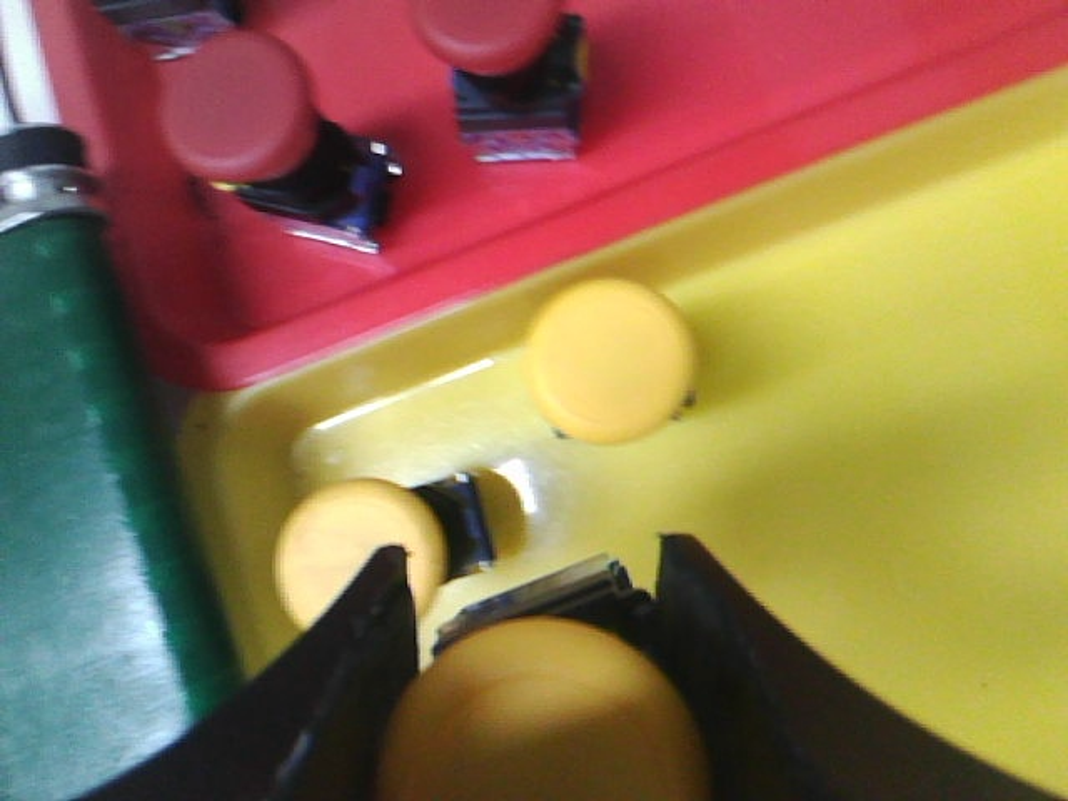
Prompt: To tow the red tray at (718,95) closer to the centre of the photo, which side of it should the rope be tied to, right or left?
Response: left

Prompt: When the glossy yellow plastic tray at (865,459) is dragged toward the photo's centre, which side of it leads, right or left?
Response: left

